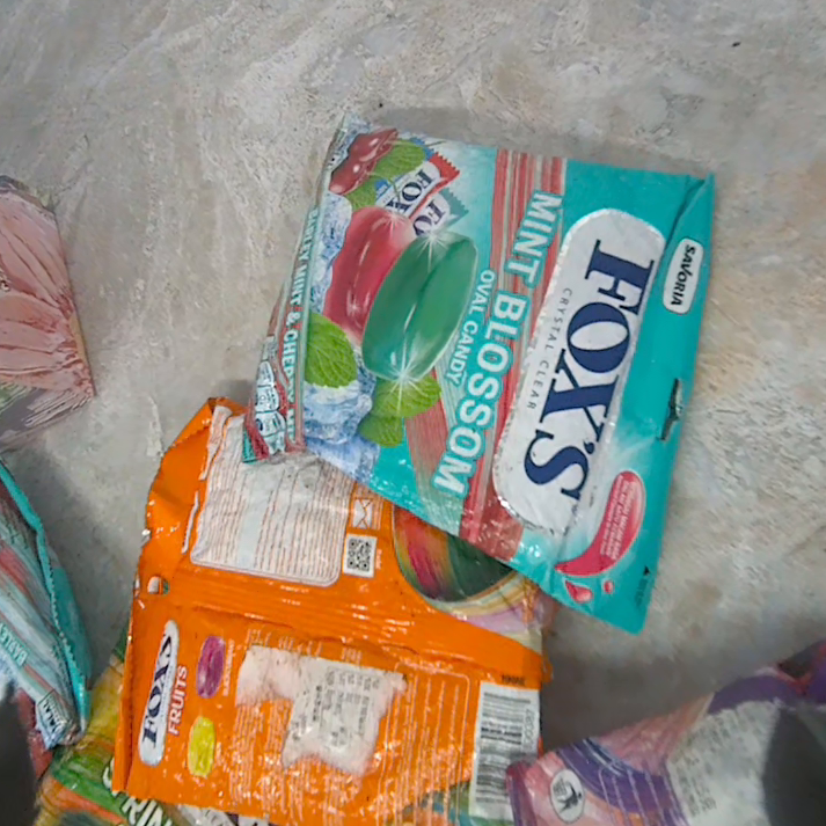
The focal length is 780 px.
If the photo is trimmed a little at a time from the bottom, which of the orange packet at 335,666 or the teal packet at 489,314 gets cut off first?
the orange packet

Working up from the photo's lower edge, would the orange packet at 335,666 be met sooner than the teal packet at 489,314?
yes

If a vertical line swept across the image from left to right, which would it hit last: the orange packet at 335,666 or the teal packet at 489,314?
the teal packet

If a sheet were pulled sideways across the picture so it covered the teal packet at 489,314 before the orange packet at 335,666, which side would it come from, left or right?
right

